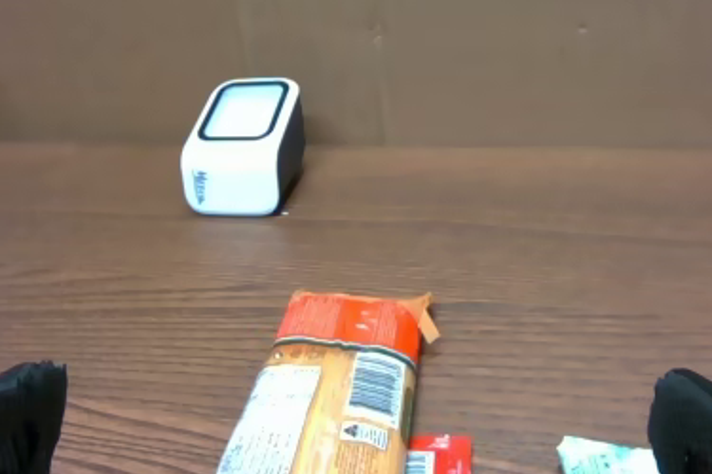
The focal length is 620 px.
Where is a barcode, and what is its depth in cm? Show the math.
Position in the image: (374, 401)
Opposite edges: (352, 385), (401, 393)
Span in the image = sqrt((401 - 352)^2 + (393 - 385)^2) = 50 px
Real span ≈ 2.5 cm
Depth = focal length * real span / span in the image = 620 * 2.5 / 50 = 31.0 cm
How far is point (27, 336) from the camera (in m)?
0.418
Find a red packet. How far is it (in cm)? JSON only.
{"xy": [437, 455], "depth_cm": 29.2}
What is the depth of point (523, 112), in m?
0.603
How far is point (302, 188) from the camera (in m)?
0.582
